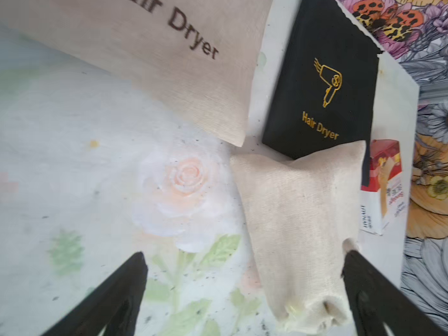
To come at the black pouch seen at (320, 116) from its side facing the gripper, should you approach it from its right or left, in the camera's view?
left

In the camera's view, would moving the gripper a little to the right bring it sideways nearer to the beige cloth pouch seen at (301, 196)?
yes

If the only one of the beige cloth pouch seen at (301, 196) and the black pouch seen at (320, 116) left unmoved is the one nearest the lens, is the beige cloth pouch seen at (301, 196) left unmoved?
yes

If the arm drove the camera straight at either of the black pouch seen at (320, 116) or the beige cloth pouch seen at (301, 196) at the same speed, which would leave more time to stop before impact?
the black pouch

